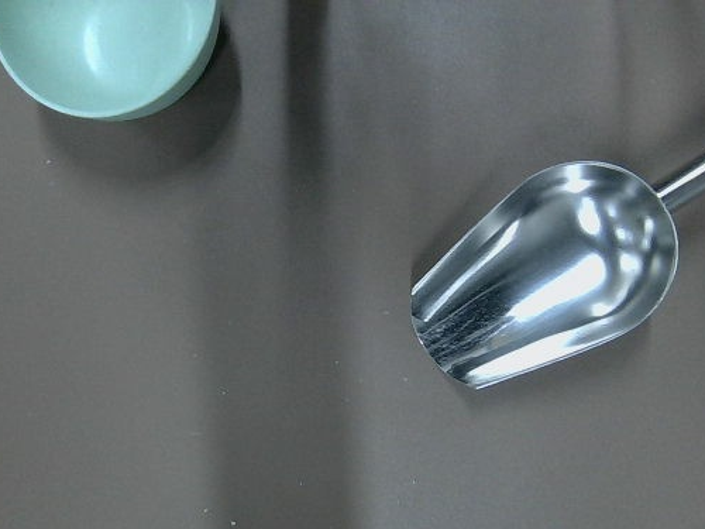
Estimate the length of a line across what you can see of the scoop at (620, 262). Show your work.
Real size ≈ 9.0 cm
Edge pixels: (583, 162), (642, 319)
Apparent size = sqrt((642 - 583)^2 + (319 - 162)^2) = 168 px
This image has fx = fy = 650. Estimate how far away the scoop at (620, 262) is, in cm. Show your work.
Distance = focal length * real size / apparent size = 650 * 9.0 / 168 = 34.8 cm
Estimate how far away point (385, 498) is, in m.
0.404
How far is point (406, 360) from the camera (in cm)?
40.0
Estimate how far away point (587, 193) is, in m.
0.354
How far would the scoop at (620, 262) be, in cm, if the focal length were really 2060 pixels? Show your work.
Distance = focal length * real size / apparent size = 2060 * 9.0 / 168 = 110.4 cm
